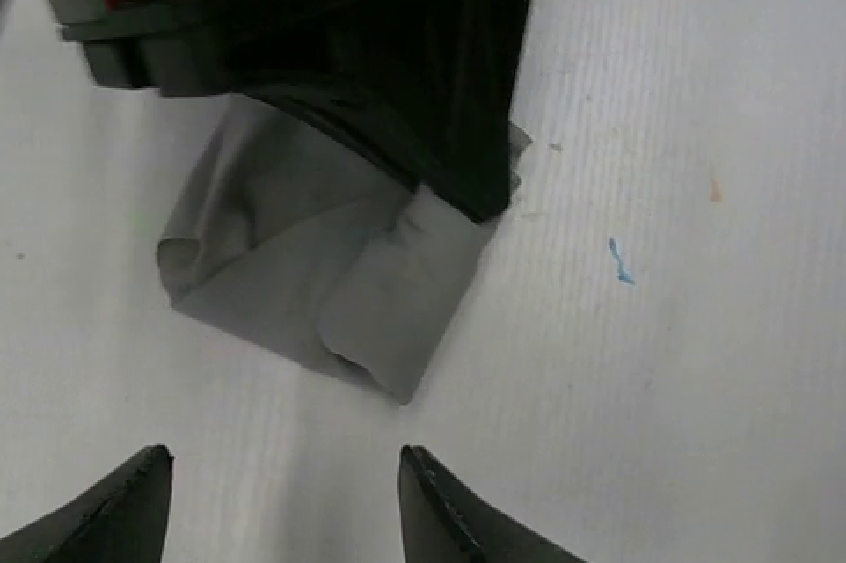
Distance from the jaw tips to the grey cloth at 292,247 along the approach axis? approximately 10.0 centimetres
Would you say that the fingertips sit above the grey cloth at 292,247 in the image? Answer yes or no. no
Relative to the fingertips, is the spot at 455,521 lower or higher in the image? lower
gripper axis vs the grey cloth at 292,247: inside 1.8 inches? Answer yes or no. yes
